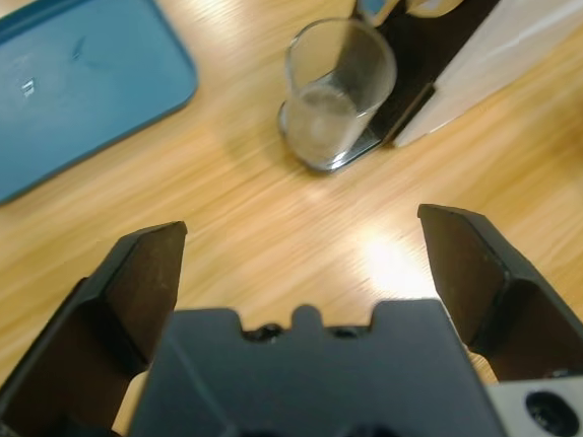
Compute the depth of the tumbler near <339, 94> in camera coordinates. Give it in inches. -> 11.5
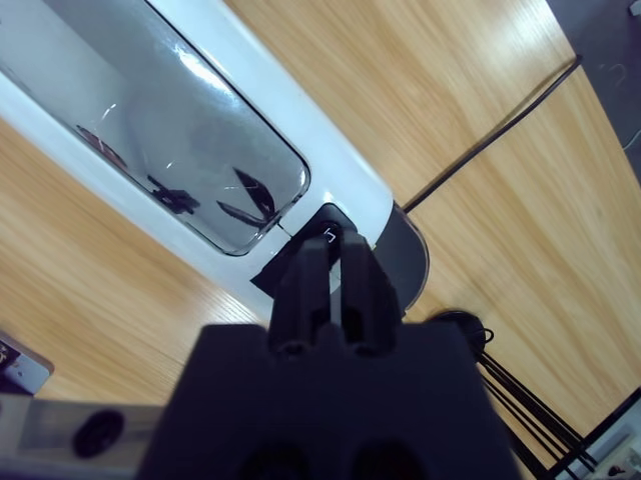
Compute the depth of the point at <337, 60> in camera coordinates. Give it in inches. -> 12.0
